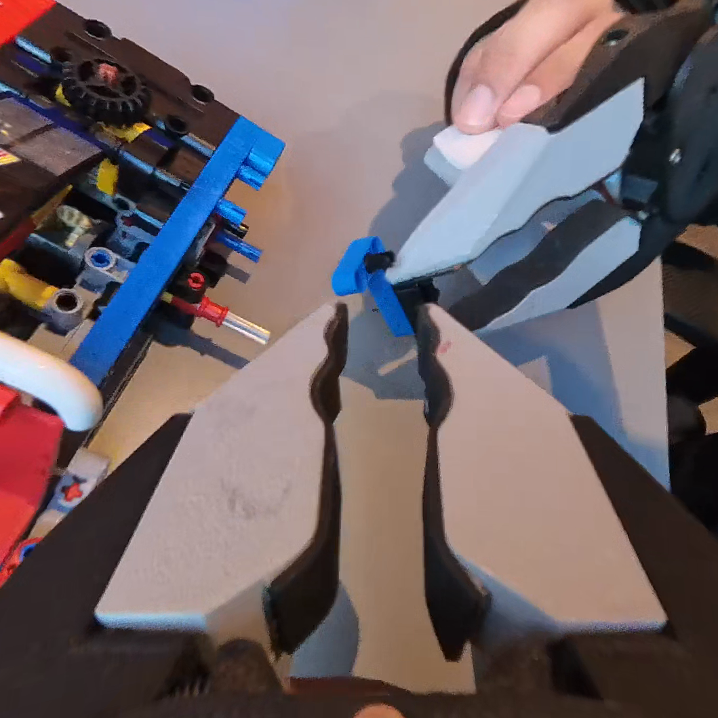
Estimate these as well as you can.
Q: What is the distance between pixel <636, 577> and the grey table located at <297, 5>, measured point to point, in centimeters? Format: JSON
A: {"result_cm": 31.6}
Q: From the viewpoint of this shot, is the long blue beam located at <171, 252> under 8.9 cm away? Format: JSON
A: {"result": false}
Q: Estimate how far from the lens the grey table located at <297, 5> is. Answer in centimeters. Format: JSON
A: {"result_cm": 29.0}
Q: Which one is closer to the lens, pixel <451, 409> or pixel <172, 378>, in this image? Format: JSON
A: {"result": "pixel <451, 409>"}
